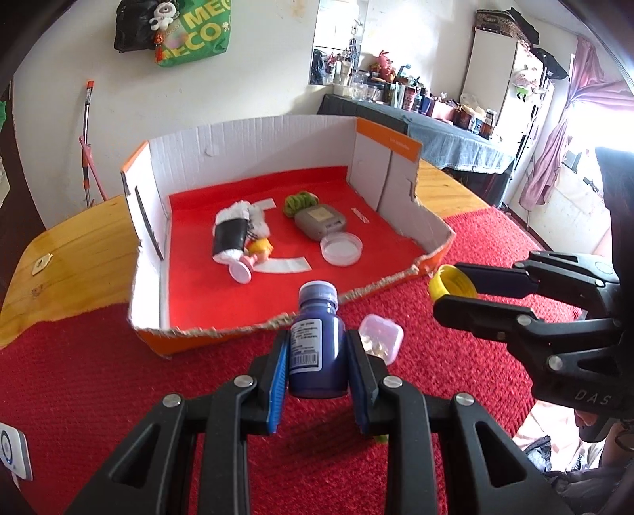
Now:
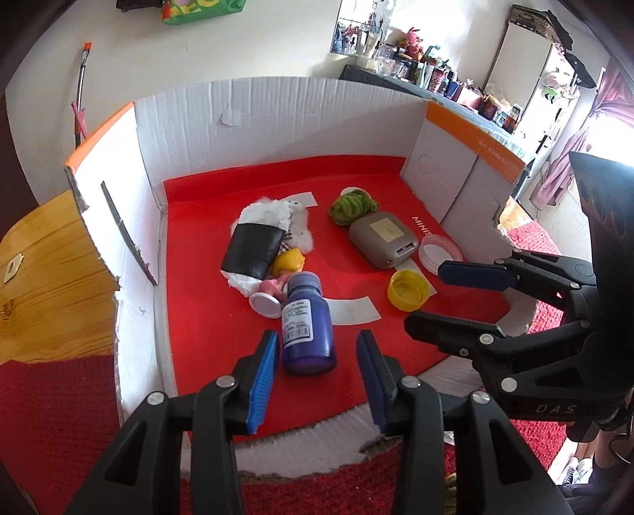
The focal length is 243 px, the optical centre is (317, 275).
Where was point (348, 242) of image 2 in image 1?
[294, 227]
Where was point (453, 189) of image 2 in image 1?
[381, 181]
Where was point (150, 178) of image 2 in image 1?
[159, 192]
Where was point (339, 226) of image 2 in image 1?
[289, 217]
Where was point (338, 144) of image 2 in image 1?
[290, 162]
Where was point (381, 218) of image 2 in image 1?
[318, 208]
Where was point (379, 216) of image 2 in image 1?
[317, 207]
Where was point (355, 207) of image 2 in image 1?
[297, 202]
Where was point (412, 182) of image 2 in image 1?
[355, 184]
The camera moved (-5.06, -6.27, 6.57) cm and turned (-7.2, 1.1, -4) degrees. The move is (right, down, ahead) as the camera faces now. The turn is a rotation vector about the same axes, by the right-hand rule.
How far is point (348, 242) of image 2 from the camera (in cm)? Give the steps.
Match in image 1: (294, 227)
Lens distortion: small
Without the rotation = (294, 227) rotated by (7.2, -1.1, 4) degrees = (293, 192)
Disparity in x = 293 - 348 = -55 px
Pixels from centre = 293 - 317 = -24 px
Depth = (focal length * move right - pixels from centre * move ahead) / disparity = (243 * (-5.06) - (-24) * 6.57) / (-55) = (-1229.58 - (-157.68)) / (-55) = -1071.9 / (-55) = 19.5 cm
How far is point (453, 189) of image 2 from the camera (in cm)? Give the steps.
Match in image 1: (381, 181)
Lens distortion: too large to triangulate
Estimated depth ~ 20.2 cm
